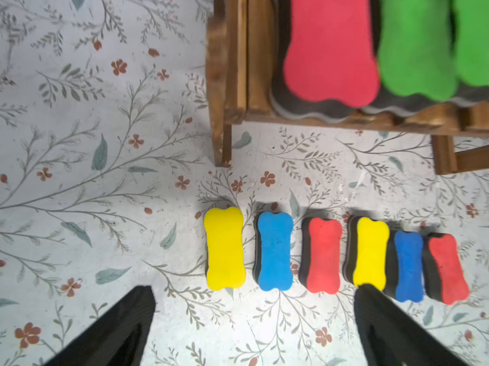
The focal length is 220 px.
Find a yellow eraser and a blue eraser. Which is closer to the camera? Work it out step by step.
Yellow eraser: at (223, 222), depth ≈ 20.9 cm
Blue eraser: at (408, 241), depth ≈ 23.7 cm
Comparison: 20.9 < 23.7
Closer to the camera: yellow eraser
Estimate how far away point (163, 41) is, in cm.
24.3
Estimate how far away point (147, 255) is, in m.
0.212
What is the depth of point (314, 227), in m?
0.224
